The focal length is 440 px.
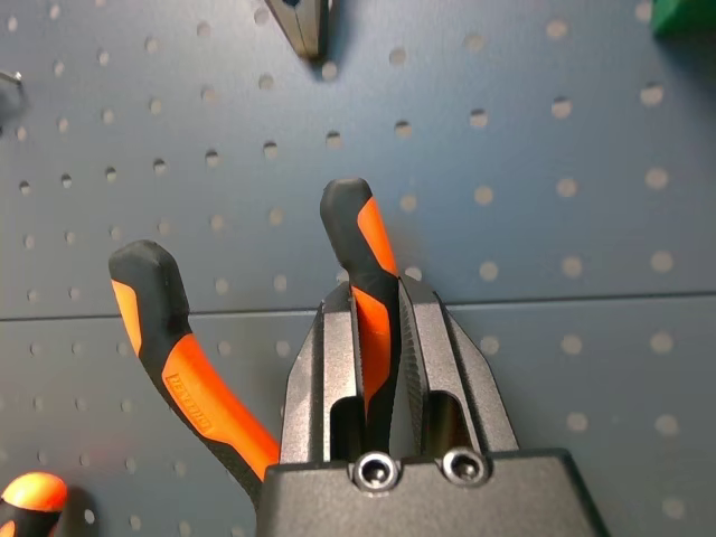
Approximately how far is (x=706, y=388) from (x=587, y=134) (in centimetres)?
9.8

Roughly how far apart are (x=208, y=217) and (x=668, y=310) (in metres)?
0.184

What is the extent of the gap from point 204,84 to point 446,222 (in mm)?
123

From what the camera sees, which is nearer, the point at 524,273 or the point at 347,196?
the point at 347,196

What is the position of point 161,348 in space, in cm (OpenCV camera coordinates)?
(-4.9, 2.1, 11.2)

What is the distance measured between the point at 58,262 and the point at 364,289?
0.177 meters

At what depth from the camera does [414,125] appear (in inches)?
6.91

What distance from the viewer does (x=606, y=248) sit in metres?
0.160

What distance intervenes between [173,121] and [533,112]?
15.3 centimetres

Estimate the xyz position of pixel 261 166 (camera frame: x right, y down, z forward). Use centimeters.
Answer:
(-3.9, -4.4, 18.8)

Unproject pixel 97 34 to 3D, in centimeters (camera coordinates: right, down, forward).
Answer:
(-12.6, -11.6, 21.6)

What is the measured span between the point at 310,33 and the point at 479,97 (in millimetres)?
73

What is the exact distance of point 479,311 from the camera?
0.551 ft

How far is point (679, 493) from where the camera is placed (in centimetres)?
14.8

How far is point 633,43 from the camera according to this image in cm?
16.2

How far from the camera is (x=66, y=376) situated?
210mm

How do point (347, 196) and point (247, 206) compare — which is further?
point (247, 206)

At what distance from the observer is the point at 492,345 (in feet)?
0.540

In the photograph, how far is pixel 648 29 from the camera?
162mm

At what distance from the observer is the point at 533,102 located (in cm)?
16.6
